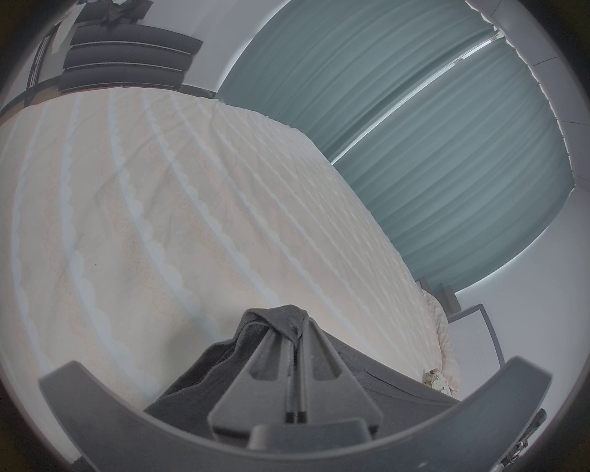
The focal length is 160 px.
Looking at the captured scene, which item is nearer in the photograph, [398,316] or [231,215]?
[231,215]

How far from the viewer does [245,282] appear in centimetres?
17.7

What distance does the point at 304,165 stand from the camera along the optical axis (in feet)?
1.85

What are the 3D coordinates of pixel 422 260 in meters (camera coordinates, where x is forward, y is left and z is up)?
(1.235, -1.198, -0.234)

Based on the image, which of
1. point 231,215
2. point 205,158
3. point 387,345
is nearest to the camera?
point 231,215

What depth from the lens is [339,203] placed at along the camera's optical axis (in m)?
0.58

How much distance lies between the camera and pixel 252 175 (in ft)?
0.99

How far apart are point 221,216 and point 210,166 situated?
0.10 m

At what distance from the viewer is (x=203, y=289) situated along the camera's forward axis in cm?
14.1

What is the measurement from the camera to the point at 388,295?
1.521ft

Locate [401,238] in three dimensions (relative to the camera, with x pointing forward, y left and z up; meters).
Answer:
(1.249, -0.944, -0.028)

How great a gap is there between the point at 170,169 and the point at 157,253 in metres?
0.13

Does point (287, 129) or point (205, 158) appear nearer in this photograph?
point (205, 158)

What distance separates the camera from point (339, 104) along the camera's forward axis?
3.345 feet

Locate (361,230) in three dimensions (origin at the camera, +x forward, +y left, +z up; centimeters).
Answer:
(60.8, -26.7, 2.2)

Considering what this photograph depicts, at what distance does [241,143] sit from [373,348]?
54.7 centimetres

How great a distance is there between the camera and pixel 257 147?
1.278 ft

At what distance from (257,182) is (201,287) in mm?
224

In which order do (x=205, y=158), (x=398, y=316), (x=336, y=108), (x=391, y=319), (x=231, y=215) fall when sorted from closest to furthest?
(x=231, y=215) → (x=205, y=158) → (x=391, y=319) → (x=398, y=316) → (x=336, y=108)

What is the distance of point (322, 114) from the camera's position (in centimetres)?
111.1

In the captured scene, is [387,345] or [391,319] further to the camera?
[391,319]

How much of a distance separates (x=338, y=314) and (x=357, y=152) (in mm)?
1257

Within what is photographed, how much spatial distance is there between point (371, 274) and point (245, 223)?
0.39 m
